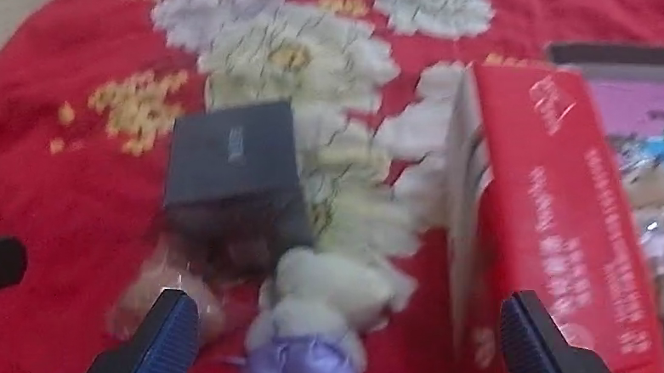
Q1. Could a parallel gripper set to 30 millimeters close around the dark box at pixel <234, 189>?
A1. nope

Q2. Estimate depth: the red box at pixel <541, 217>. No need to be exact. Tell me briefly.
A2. About 205 millimeters from the camera.

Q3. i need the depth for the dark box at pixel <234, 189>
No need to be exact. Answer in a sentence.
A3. I'd estimate 258 millimeters.

